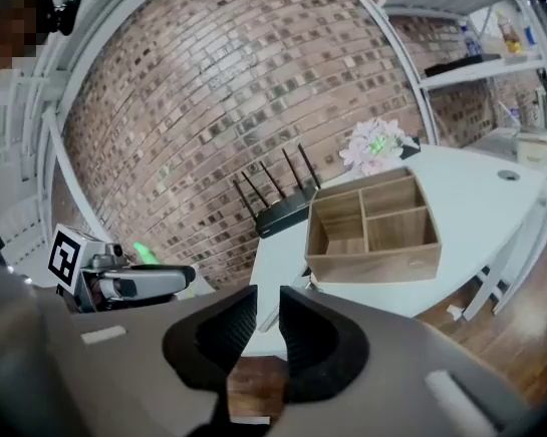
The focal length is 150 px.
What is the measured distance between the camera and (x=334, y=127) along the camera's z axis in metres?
0.552

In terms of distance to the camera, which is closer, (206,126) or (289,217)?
(289,217)

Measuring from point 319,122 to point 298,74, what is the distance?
221 millimetres

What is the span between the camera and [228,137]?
600 millimetres

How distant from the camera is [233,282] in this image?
101.1cm

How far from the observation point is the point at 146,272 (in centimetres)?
13.5

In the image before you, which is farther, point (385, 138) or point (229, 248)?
point (229, 248)

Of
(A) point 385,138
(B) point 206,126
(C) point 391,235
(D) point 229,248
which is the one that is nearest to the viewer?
(C) point 391,235

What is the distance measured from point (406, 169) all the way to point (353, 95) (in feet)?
1.684

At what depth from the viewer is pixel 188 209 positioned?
0.773m

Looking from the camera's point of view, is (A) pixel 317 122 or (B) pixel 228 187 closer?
(A) pixel 317 122

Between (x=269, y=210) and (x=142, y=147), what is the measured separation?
78.7 cm

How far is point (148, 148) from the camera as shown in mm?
623

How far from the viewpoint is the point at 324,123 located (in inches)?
21.64

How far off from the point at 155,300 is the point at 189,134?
0.718 m

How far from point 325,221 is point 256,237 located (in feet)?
1.846

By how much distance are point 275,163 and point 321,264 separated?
0.523m

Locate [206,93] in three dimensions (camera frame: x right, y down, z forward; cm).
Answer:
(-29.3, -54.5, 51.1)

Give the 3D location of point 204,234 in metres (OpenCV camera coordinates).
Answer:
(-0.404, 0.092, 0.836)

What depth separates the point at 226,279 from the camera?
3.284 feet

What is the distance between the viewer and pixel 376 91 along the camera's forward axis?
453mm

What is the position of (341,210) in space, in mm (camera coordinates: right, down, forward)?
(130, -14, 275)

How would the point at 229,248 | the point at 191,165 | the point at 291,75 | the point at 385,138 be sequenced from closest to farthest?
the point at 385,138 → the point at 291,75 → the point at 191,165 → the point at 229,248
